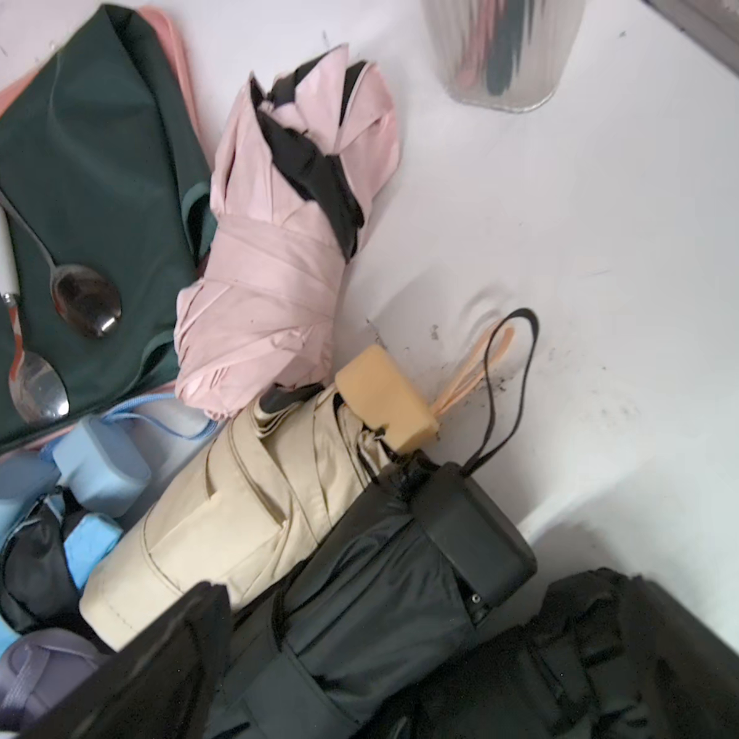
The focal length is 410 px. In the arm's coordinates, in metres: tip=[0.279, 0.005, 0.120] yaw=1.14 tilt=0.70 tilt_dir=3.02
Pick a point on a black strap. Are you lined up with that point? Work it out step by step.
Black strap: at (524, 314)
Spot straight below the gripper: (465, 542)
Gap right in the picture: about 0.024 m
Gap up in the picture: about 0.097 m
Picture right, in the arm's axes = (cos(yaw), sin(yaw)) = (cos(1.14), sin(1.14)) = (0.418, 0.909)
Picture up, in the arm's axes = (-sin(yaw), cos(yaw)) = (-0.909, 0.418)
Move = gap right * picture right + gap up * picture up = 0.024 * (0.418, 0.909) + 0.097 * (-0.909, 0.418) = (-0.078, 0.062) m
Target = tip + move = (0.279, 0.005) + (-0.078, 0.062) = (0.201, 0.067) m
Length of the move = sqrt((-0.078)^2 + 0.062^2) = 0.100 m
Lined up (within 0.02 m)? 0.100 >= 0.02, so no
